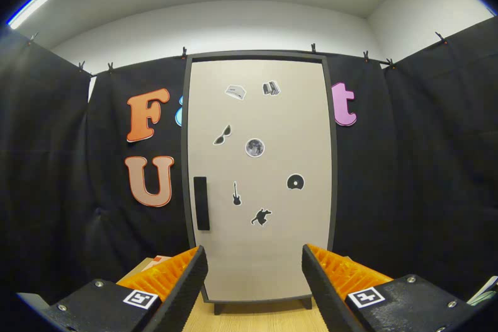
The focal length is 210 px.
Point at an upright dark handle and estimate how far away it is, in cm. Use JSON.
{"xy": [201, 203], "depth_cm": 46.6}
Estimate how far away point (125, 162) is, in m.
1.017
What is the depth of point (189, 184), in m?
0.475
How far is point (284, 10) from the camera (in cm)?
116.0
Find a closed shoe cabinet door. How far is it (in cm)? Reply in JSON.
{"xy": [261, 180], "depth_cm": 47.8}
